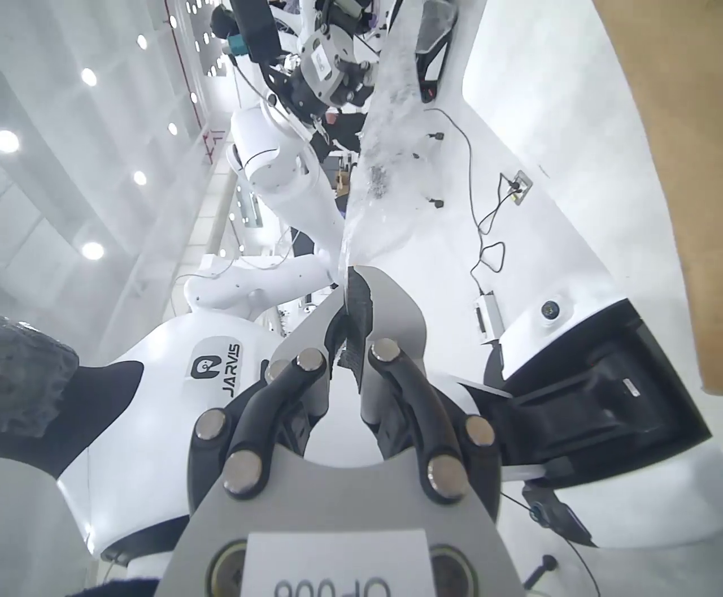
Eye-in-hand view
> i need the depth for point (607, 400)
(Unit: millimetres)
616 mm
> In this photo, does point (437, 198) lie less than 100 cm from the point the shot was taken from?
no
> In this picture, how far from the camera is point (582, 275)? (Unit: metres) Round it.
0.64 m
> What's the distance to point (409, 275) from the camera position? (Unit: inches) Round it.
98 in
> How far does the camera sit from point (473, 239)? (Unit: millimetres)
1585 mm
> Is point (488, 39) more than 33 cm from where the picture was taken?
yes
